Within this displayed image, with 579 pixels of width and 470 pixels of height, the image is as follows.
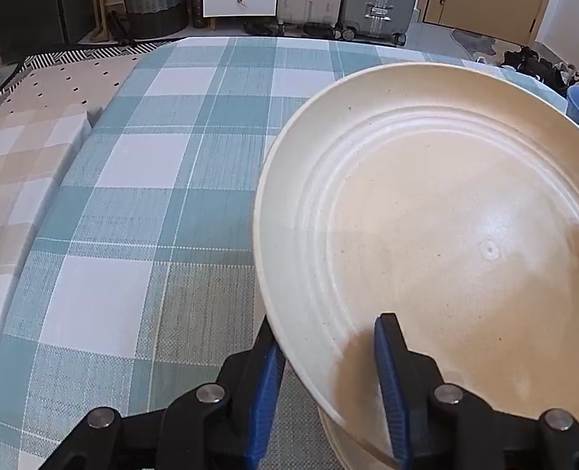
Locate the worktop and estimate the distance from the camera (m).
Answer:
[150,211], 0.334 m

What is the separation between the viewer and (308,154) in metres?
0.16

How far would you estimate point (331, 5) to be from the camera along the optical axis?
5.898 feet

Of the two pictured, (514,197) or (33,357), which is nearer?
(514,197)

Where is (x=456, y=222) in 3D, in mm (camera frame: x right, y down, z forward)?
(86, -6, 177)

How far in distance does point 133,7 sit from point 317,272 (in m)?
2.31

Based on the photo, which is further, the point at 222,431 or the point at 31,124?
the point at 31,124

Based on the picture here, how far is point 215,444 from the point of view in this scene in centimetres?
6.9

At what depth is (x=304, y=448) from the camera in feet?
0.70

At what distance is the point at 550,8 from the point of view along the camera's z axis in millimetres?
2057

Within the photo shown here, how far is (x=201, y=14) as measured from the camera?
1.89 meters

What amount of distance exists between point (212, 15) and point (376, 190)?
2.14 metres

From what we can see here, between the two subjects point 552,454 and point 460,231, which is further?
point 460,231

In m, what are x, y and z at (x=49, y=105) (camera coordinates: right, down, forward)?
(-1.181, -0.607, 1.434)

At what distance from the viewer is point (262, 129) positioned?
1.382 ft

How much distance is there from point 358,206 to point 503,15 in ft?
10.41

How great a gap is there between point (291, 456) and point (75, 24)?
100.73 inches

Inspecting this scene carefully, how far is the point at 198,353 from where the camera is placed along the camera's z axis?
0.829ft
